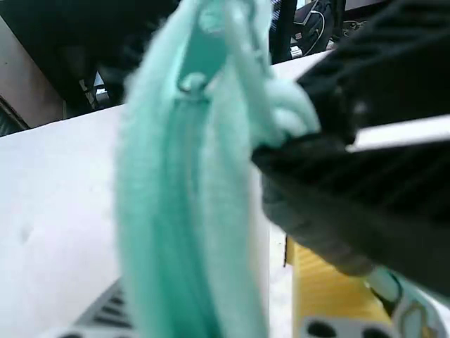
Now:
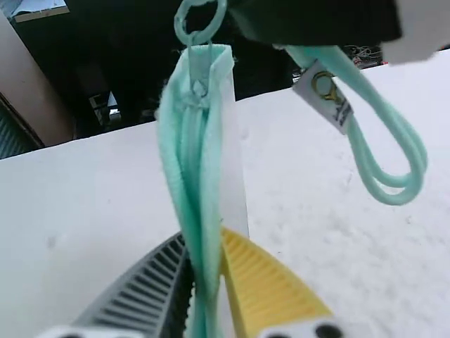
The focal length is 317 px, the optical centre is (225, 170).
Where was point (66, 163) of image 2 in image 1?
[43, 148]
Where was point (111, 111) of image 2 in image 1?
[98, 91]
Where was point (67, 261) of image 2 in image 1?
[42, 259]
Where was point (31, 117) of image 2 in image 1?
[16, 101]
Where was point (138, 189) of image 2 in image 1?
[123, 176]
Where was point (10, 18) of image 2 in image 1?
out of view
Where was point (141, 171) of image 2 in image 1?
[127, 155]
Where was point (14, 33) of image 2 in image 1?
out of view
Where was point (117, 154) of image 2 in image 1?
[100, 137]
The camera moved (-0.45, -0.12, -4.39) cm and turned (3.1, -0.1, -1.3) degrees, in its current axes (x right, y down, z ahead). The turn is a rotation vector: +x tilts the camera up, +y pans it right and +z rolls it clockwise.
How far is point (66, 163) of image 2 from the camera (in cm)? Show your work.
Match in image 1: (43, 148)
Lens distortion: small
Without the rotation = (43, 148) rotated by (-3.1, 0.1, 1.3) degrees = (45, 161)
Parallax in x = 45 - 66 = -21 px
Pixels from centre = 45 - 225 = -180 px
Depth = (focal length × move right - pixels from centre × move ahead) / parallax = (317 × (-0.45) - (-180) × (-4.39)) / (-21) = (-142.65 - 790.2) / (-21) = -932.85 / (-21) = 44.4 cm
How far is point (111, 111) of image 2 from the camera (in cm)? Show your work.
Match in image 1: (98, 91)
Lens distortion: small
Without the rotation = (98, 91) rotated by (-3.1, 0.1, 1.3) degrees = (102, 106)
Parallax in x = 102 - 111 = -9 px, too small to triangulate
Depth ≈ 77.8 cm
